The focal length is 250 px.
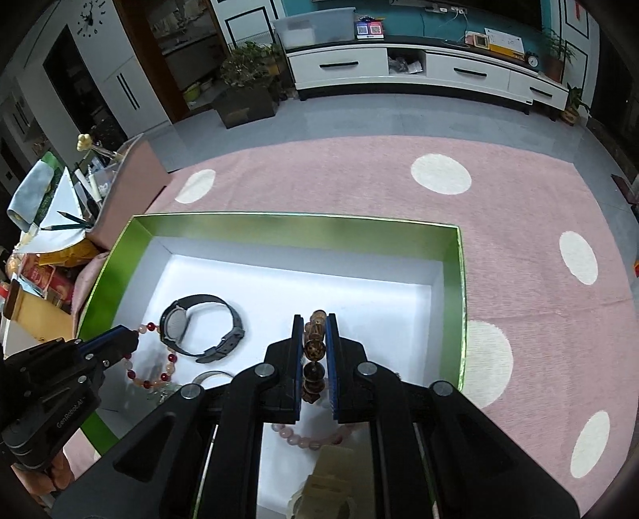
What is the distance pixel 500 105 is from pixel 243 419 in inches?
78.41

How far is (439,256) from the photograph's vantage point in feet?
0.461

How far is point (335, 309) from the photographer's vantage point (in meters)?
0.183

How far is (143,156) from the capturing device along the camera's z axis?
0.952ft

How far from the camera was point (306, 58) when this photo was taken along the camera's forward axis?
111.9cm

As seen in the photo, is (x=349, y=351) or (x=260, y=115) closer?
(x=349, y=351)

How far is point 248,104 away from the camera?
1295mm

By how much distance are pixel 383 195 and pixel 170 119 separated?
8.717 feet

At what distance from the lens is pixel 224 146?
4.277ft

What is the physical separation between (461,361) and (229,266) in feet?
0.664

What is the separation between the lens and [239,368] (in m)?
0.171

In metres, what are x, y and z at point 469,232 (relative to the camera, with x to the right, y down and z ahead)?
(0.141, -0.024, 0.194)

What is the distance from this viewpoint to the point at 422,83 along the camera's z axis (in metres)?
1.137

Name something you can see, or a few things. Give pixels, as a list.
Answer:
- brown bead bracelet (314, 349)

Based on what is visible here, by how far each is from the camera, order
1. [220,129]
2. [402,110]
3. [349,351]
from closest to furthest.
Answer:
1. [349,351]
2. [402,110]
3. [220,129]

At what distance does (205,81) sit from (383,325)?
3524 mm

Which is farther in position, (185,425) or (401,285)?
(401,285)

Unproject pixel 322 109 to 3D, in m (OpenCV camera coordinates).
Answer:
(0.036, -0.910, 1.302)
